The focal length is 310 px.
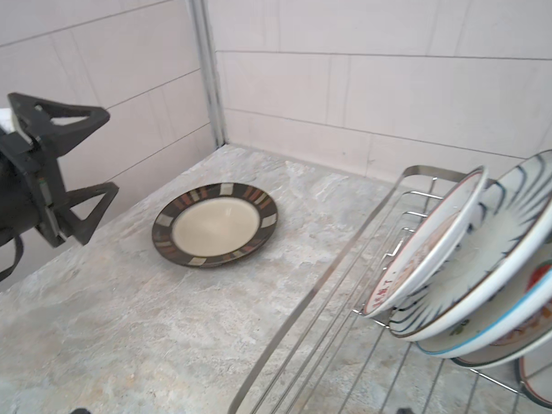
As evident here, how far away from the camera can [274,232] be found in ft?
1.75

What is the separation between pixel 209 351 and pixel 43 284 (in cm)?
33.2

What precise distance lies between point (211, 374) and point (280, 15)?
0.61 m

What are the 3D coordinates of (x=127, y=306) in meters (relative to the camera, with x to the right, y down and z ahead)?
(-0.224, 0.141, 0.420)

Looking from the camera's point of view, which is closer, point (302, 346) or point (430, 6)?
point (302, 346)

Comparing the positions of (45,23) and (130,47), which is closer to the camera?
(45,23)

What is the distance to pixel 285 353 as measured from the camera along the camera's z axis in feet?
1.17

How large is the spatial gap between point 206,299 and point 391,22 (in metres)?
0.49

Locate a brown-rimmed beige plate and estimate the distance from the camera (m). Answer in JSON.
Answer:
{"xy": [215, 222], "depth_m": 0.551}

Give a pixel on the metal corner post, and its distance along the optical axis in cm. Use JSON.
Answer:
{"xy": [203, 53], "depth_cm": 75.9}

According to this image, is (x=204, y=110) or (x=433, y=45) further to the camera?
(x=204, y=110)

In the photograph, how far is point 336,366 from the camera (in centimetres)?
34.4

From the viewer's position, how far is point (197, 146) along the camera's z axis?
0.83 meters

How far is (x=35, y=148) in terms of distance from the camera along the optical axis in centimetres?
24.1

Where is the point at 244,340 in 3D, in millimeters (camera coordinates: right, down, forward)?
(-42, 161, 371)

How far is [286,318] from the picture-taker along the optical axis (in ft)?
1.30

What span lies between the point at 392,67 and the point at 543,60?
18.4 cm

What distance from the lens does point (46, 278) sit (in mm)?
472

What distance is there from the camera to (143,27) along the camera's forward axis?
0.64 meters

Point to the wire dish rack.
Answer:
(285, 336)
